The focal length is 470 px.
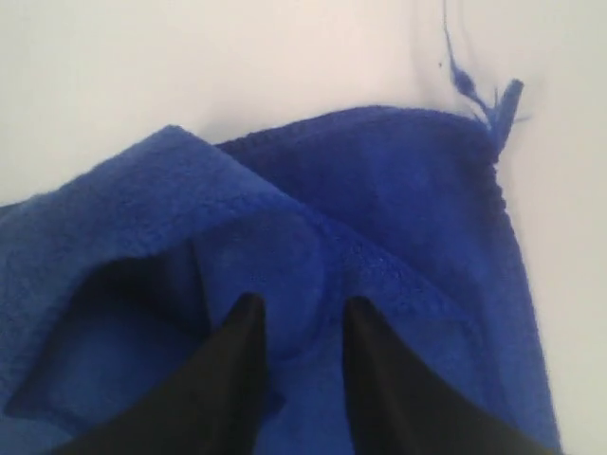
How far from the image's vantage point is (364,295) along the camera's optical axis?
154 mm

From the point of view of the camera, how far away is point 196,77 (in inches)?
6.56

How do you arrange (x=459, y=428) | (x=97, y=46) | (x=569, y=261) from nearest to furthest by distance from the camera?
(x=459, y=428), (x=569, y=261), (x=97, y=46)

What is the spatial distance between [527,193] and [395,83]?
5.4 centimetres

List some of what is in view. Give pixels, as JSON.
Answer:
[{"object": "small thread tag", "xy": [506, 109]}]

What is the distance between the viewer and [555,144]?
14.2 cm

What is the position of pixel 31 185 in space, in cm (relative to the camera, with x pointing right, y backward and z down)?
(-10.9, -19.0, -0.9)

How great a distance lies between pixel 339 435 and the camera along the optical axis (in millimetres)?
163

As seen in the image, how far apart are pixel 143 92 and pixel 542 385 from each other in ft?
0.554

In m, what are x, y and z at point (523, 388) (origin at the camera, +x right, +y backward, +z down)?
(0.071, -0.152, 0.058)

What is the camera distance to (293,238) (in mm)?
151

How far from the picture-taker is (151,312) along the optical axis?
6.25 inches

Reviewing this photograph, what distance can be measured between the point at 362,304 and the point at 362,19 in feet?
0.304

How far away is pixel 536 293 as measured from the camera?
0.491 ft

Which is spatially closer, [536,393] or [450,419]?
[450,419]

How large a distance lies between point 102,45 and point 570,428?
209 millimetres

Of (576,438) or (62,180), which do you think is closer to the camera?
(576,438)

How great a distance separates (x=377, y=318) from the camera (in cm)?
10.2
